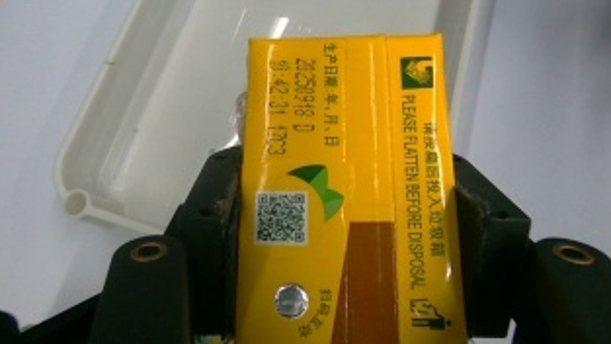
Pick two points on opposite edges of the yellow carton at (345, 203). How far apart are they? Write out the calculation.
True span ≈ 4.2 cm
Endpoints: (243, 203), (453, 203)
Apparent span = 453 - 243 = 210 px
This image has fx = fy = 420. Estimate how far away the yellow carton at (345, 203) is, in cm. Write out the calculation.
Distance from the camera = focal length × true span / apparent span = 420 × 4.2 / 210 = 8.4 cm
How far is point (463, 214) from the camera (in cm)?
8.0
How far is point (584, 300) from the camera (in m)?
0.06
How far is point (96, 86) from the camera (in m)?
0.25
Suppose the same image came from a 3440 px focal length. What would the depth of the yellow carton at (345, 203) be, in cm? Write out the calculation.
Distance from the camera = focal length × true span / apparent span = 3440 × 4.2 / 210 = 68.8 cm
